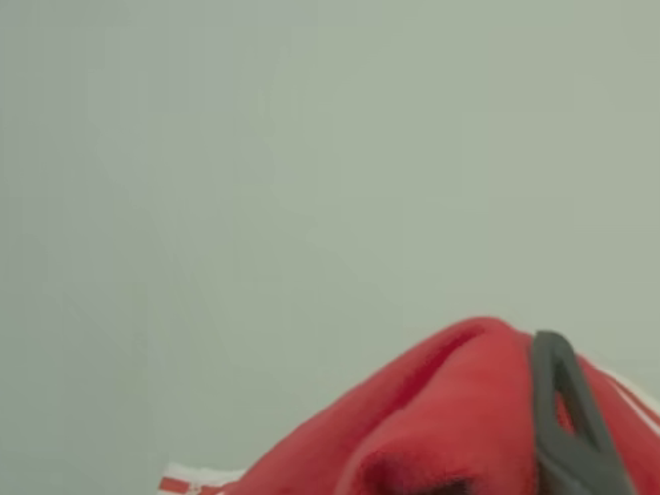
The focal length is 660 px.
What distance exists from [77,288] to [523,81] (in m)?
0.468

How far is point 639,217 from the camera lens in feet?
1.463

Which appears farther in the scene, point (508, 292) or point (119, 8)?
point (119, 8)

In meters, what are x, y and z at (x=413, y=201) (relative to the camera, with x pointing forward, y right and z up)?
(0.530, 0.067, 0.037)

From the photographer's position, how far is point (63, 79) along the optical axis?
675 mm

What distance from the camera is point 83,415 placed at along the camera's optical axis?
28.29 inches

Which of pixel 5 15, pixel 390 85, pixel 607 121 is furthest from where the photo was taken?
pixel 5 15

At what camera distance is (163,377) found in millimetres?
666

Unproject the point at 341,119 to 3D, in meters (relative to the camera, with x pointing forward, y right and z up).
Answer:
(0.552, 0.012, 0.102)

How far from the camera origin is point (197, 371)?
2.120 ft

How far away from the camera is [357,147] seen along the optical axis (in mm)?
549

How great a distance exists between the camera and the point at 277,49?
1.878ft

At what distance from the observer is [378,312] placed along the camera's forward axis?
553mm

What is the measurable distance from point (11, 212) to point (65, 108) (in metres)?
0.125

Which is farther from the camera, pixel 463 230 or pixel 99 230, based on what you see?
pixel 99 230

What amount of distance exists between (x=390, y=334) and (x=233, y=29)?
279 millimetres

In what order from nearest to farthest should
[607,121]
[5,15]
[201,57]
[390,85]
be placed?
[607,121] → [390,85] → [201,57] → [5,15]

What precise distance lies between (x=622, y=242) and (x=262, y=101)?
315 millimetres

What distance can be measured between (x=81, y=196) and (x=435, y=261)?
35.0 centimetres

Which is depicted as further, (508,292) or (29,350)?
(29,350)

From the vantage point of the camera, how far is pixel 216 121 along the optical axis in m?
0.607

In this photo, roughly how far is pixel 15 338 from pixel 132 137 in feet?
0.849

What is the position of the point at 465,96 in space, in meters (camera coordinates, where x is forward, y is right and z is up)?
(0.503, 0.103, 0.115)
